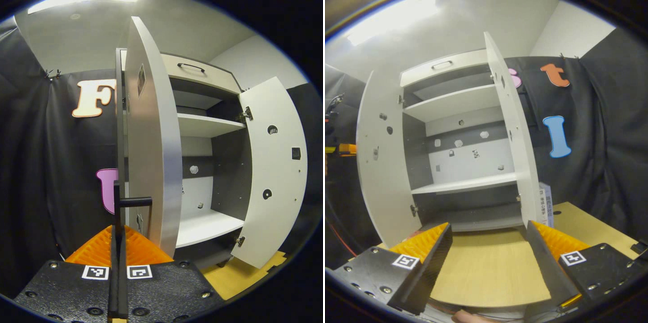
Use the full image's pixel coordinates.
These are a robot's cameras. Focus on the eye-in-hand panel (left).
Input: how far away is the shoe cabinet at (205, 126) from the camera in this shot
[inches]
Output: 20.1 in.
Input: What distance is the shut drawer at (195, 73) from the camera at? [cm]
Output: 40.7 cm.
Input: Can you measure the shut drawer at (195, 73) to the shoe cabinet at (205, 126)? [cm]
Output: 22.2 cm.
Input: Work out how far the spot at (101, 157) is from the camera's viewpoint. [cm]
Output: 66.6 cm.
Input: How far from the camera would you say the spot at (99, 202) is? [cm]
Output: 66.1 cm.
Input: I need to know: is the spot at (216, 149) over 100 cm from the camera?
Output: No.
